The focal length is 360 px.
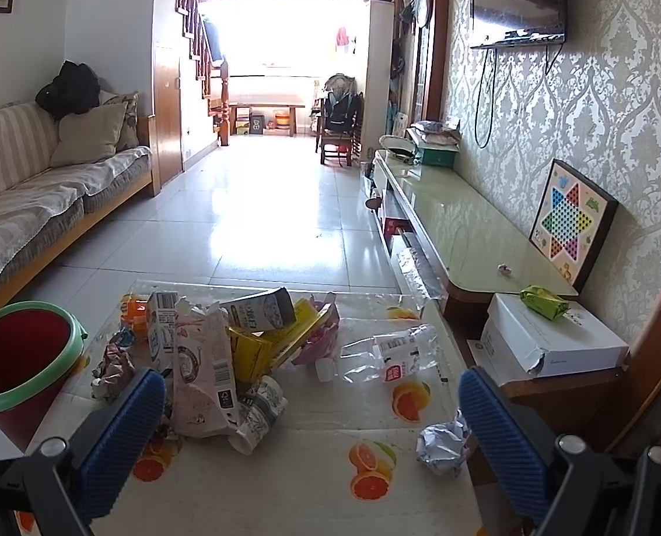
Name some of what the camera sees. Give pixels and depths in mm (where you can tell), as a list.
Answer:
- crumpled foil ball (440, 442): 334 mm
- clear plastic bottle (388, 355)

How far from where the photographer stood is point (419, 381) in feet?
1.556

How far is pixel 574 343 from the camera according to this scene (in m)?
0.604

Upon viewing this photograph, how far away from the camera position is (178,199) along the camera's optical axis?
230.1 cm

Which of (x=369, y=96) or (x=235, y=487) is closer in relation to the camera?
(x=235, y=487)

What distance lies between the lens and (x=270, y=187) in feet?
8.717

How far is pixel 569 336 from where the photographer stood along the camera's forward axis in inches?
24.88

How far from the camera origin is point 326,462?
0.356 metres

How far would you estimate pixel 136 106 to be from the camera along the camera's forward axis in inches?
78.08

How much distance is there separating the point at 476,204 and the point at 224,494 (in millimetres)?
1345

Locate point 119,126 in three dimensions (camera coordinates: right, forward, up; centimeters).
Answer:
(-131.8, 185.8, 89.9)

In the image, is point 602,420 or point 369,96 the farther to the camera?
point 369,96

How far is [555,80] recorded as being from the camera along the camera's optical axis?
89.3 centimetres

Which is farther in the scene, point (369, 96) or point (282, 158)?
point (282, 158)

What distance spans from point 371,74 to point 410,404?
3184 mm

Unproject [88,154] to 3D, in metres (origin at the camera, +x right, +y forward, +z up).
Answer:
(-1.441, 1.724, 0.688)

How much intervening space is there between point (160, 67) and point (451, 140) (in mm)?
2071

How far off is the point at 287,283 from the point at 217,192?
1307 mm
